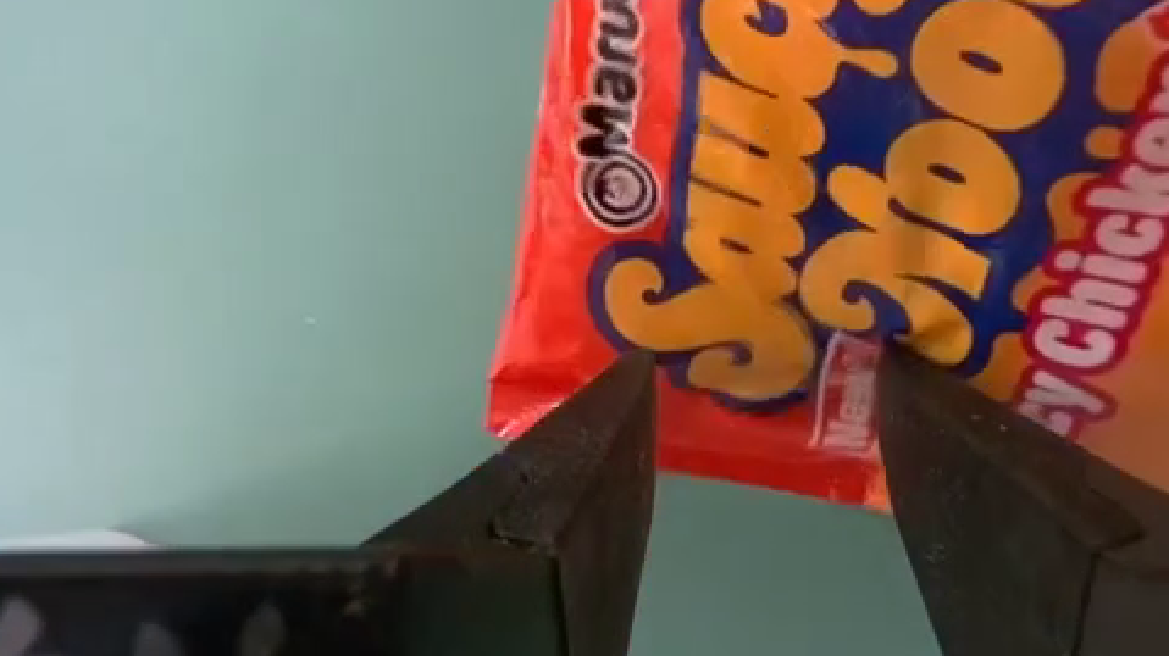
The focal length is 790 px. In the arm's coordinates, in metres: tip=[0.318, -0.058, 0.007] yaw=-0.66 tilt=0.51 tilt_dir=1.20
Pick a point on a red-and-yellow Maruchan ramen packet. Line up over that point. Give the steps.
Red-and-yellow Maruchan ramen packet: pixel (1009, 84)
Where the gripper would land: (770, 388)
Gap right in the picture: about 0.027 m
Gap up in the picture: about 0.032 m
Picture right, in the arm's axes = (cos(yaw), sin(yaw)) = (cos(-0.66), sin(-0.66)) = (0.790, -0.613)
Picture up, in the arm's axes = (-sin(yaw), cos(yaw)) = (0.613, 0.790)
Move = gap right * picture right + gap up * picture up = 0.027 * (0.790, -0.613) + 0.032 * (0.613, 0.790) = (0.041, 0.009) m
Goal = tip + move = (0.318, -0.058) + (0.041, 0.009) = (0.359, -0.049) m
Distance to move = sqrt(0.041^2 + 0.009^2) = 0.042 m
Lined up before moving (within 0.02 m)? 0.042 >= 0.02, so no
